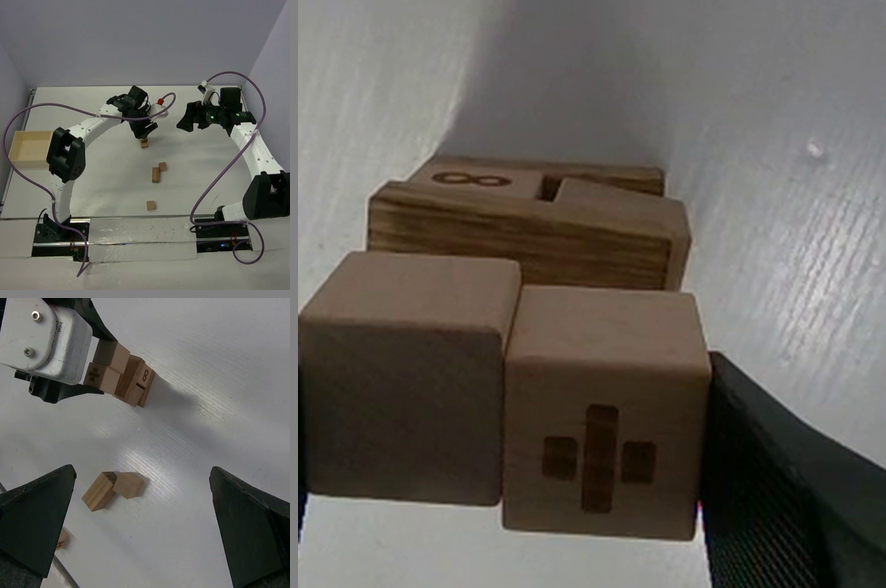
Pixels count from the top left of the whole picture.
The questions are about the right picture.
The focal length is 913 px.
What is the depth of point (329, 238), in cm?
24.5
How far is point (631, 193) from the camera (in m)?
0.212
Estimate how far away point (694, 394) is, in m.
0.127
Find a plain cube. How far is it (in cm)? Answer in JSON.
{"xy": [406, 379], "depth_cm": 13.0}
